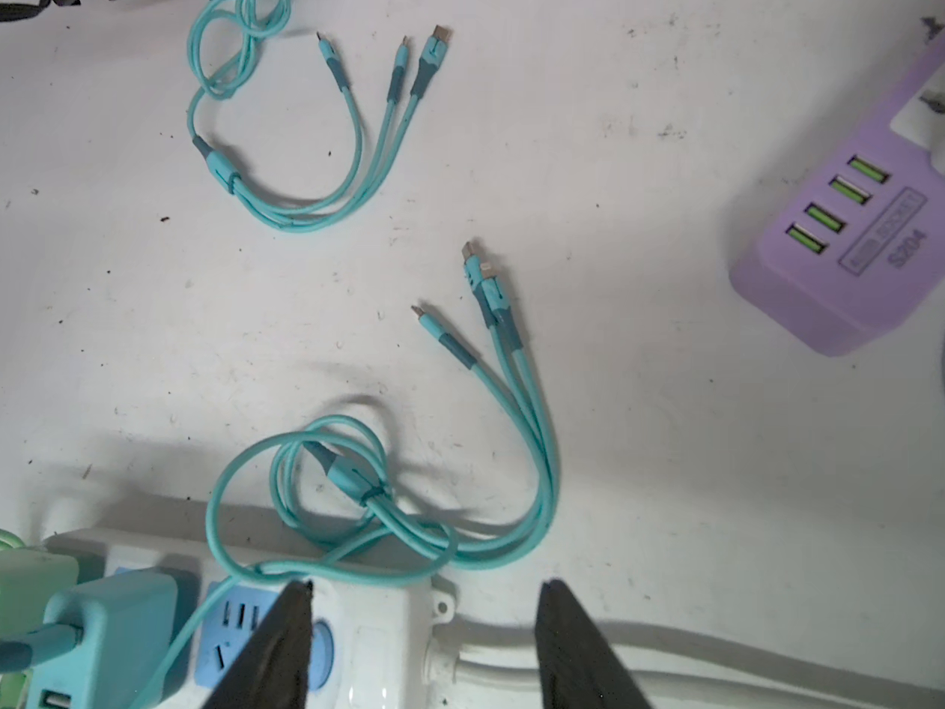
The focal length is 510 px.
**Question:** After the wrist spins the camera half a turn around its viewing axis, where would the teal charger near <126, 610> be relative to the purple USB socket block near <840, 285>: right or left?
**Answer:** Right

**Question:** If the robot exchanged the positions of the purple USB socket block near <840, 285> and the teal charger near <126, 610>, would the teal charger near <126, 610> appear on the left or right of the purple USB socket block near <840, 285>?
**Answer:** Right

